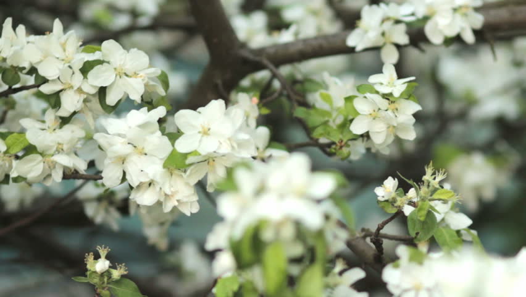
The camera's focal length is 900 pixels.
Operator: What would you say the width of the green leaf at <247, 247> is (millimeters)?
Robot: The green leaf at <247, 247>: about 16 mm.
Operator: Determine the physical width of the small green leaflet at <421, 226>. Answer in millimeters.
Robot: Best guess: 19 mm.
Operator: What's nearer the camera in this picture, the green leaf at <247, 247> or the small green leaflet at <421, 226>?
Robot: the green leaf
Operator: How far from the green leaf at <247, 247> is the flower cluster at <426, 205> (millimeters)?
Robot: About 153 mm, straight-line.
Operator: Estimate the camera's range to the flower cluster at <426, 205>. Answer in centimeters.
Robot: The depth is 55.7 cm.
